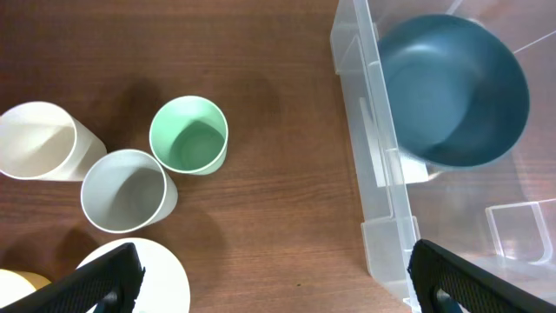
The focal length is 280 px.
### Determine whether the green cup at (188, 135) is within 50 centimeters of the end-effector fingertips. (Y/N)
Y

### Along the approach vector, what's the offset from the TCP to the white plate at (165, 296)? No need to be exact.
14 centimeters

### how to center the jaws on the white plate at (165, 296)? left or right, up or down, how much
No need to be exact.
left by 12 centimeters, down by 20 centimeters

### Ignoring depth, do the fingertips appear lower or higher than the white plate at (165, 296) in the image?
higher

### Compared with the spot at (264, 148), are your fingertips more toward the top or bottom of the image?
bottom

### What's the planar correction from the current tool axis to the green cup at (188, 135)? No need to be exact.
left by 11 centimeters, down by 6 centimeters

